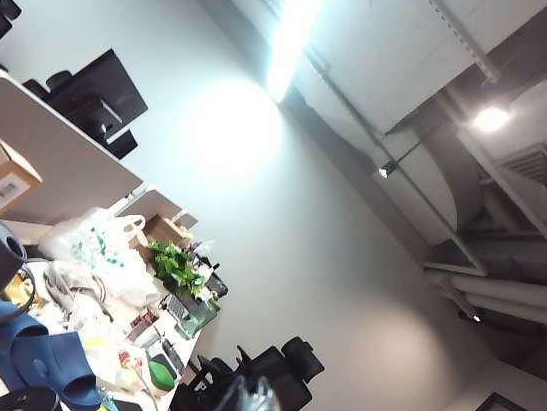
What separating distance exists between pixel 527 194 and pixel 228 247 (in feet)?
6.858

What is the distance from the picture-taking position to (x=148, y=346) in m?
1.349

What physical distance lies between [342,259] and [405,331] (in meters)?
0.785

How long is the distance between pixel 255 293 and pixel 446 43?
2.192 metres

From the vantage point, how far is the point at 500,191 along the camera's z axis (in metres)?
3.188

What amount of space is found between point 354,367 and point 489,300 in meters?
1.143

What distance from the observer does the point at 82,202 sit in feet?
4.828

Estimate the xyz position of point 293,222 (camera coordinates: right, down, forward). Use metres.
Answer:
(0.162, 0.138, 3.660)

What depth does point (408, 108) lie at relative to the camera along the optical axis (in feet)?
9.262

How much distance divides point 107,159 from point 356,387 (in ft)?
9.507

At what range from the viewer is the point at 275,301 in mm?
3525

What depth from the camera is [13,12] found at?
119.17 inches

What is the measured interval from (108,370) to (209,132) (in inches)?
111.42

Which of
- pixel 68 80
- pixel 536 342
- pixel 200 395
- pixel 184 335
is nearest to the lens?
pixel 68 80

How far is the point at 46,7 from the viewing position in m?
3.477

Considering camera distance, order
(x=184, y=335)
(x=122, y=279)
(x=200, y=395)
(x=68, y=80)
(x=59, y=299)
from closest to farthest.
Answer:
(x=59, y=299), (x=68, y=80), (x=122, y=279), (x=184, y=335), (x=200, y=395)

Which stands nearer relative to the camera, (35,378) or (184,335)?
(35,378)

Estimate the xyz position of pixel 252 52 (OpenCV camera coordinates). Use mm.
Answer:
(-173, -1272, 3821)

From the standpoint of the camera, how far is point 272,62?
3842 mm

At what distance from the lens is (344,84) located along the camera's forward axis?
323.5 cm

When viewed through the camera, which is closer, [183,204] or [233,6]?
[183,204]

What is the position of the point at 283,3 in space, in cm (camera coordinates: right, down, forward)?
(7.4, -145.8, 332.1)

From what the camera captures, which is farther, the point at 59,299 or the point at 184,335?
the point at 184,335
